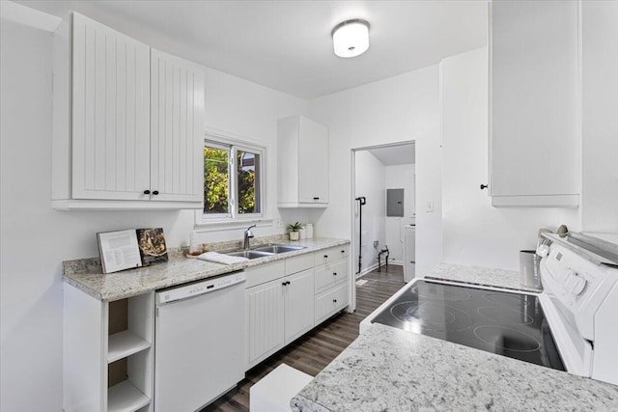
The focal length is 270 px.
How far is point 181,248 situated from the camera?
89.8 inches

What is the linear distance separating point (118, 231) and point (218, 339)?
40.3 inches

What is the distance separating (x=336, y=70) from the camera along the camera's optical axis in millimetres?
2777

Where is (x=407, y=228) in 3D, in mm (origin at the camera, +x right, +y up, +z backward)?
(1707, -387, -4691)

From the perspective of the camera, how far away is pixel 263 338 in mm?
2156

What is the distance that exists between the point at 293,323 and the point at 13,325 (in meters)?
1.84

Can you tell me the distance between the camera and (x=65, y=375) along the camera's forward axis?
1.68 m

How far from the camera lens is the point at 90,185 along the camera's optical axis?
152cm

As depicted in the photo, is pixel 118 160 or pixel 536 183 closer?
pixel 536 183

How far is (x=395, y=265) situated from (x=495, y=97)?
5341mm

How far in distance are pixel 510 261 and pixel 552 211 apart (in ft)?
1.31

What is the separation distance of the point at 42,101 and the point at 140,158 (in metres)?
0.65

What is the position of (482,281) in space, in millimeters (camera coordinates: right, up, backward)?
(985, -428, -1530)

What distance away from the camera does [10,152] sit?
5.11ft

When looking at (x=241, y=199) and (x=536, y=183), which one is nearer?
(x=536, y=183)

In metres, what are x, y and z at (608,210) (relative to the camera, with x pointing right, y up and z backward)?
(1.08, -0.02, -0.97)

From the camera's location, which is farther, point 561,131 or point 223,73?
point 223,73

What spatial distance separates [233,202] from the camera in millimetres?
2840

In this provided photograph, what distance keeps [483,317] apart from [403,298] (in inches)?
12.6

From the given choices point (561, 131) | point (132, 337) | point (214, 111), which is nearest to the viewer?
point (561, 131)

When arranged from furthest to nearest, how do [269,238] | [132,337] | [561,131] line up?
1. [269,238]
2. [132,337]
3. [561,131]

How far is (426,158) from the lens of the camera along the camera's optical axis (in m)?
2.79

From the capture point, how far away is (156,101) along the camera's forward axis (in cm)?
182
